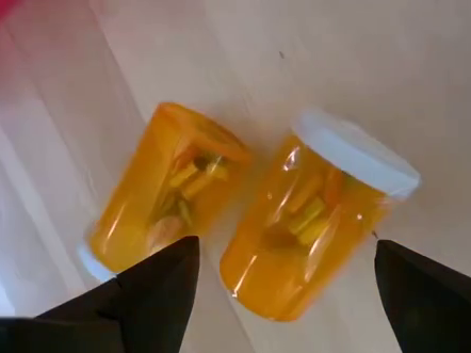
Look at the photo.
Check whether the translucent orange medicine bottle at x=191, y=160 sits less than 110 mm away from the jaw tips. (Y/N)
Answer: Y
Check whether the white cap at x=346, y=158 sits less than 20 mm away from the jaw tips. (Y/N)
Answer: N
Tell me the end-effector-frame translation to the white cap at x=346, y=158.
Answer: right by 17 mm; up by 30 mm; forward by 6 mm
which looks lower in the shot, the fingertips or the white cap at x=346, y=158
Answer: the fingertips
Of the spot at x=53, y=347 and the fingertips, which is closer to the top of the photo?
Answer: the fingertips
